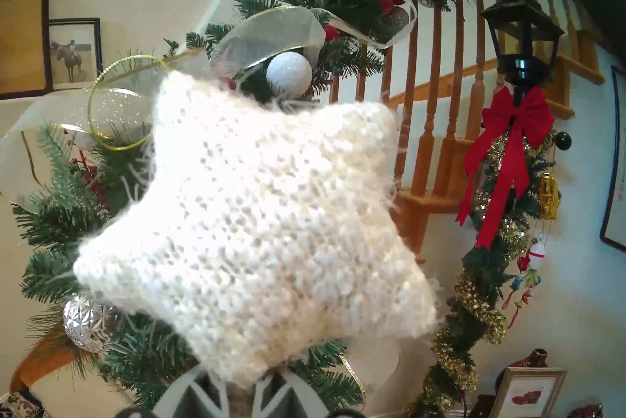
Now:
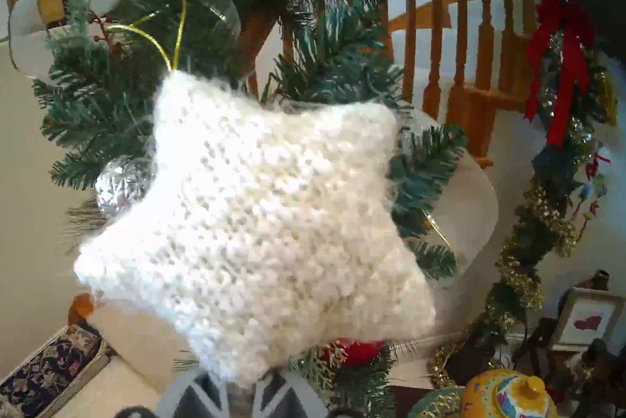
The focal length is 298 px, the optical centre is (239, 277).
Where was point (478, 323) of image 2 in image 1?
[418, 402]
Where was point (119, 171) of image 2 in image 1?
[86, 303]
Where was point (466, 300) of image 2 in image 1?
[406, 380]
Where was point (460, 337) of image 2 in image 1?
[403, 416]
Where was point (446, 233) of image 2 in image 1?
[356, 370]
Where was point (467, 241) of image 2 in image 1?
[374, 376]
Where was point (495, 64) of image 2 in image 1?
[432, 172]
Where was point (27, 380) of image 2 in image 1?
out of view
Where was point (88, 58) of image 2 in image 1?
[67, 216]
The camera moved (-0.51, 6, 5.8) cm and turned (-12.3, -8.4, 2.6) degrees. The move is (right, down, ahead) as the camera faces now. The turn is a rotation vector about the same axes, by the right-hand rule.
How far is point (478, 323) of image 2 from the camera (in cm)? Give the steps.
Same point in image 1: (418, 402)
Lens distortion: too large to triangulate
Depth ≈ 101.2 cm
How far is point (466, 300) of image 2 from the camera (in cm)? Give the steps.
Same point in image 1: (406, 380)
Lens distortion: too large to triangulate
Depth ≈ 110.0 cm
